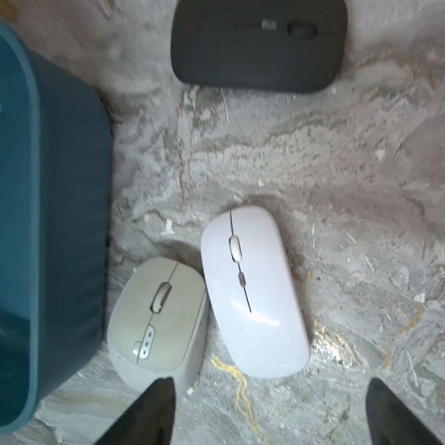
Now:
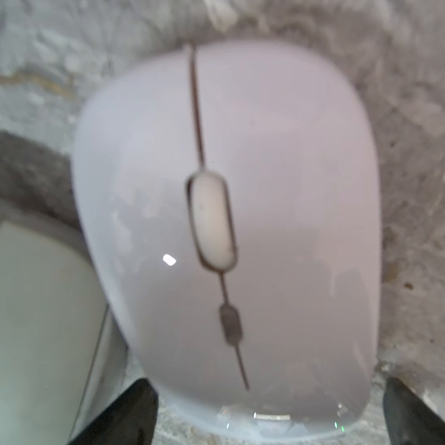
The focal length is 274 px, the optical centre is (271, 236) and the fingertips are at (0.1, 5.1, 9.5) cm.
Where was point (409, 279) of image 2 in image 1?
[317, 275]
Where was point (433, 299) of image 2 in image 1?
[331, 284]
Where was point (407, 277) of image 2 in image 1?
[316, 274]
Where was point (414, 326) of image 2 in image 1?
[330, 300]
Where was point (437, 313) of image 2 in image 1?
[336, 291]
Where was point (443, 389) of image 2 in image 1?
[362, 342]
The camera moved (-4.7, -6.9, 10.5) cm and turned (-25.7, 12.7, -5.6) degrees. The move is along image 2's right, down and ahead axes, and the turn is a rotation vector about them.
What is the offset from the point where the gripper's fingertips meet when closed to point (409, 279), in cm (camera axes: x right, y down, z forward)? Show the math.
Same point in image 1: (317, 275)
Lens distortion: small
Corrected for the turn = (317, 275) rotated by (25.7, -12.7, 5.6) degrees = (258, 150)
Shift in x = 258 - 409 = -151 px
Pixels from centre = 258 - 271 = -13 px
Depth = (focal length * move right - pixels from centre * move ahead) / shift = (274 * (-4.7) - (-13) * 10.5) / (-151) = (-1287.8 - (-136.5)) / (-151) = -1151.3 / (-151) = 7.6 cm
Right of the camera = (x - centre x) * depth / focal length = (409 - 271) * 7.6 / 274 = 3.8 cm
Down from the camera = (y - centre y) * depth / focal length = (279 - 236) * 7.6 / 274 = 1.2 cm
Offset = (right, down, depth) - fingertips = (3.8, 1.2, 7.6) - (0.1, 5.1, 9.5) = (3.7, -3.9, -1.9) cm
Between the fingers? no
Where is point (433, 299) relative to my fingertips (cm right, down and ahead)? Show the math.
Same point in image 1: (331, 284)
Lens distortion: small
Corrected for the turn = (331, 284) rotated by (25.7, -12.7, 5.6) degrees = (270, 161)
Shift in x = 270 - 433 = -163 px
Pixels from centre = 270 - 271 = -1 px
Depth = (focal length * move right - pixels from centre * move ahead) / shift = (274 * (-4.7) - (-1) * 10.5) / (-163) = (-1287.8 - (-10.5)) / (-163) = -1277.3 / (-163) = 7.8 cm
Right of the camera = (x - centre x) * depth / focal length = (433 - 271) * 7.8 / 274 = 4.6 cm
Down from the camera = (y - centre y) * depth / focal length = (299 - 236) * 7.8 / 274 = 1.8 cm
Offset = (right, down, depth) - fingertips = (4.6, 1.8, 7.8) - (0.1, 5.1, 9.5) = (4.5, -3.3, -1.7) cm
Between the fingers? no
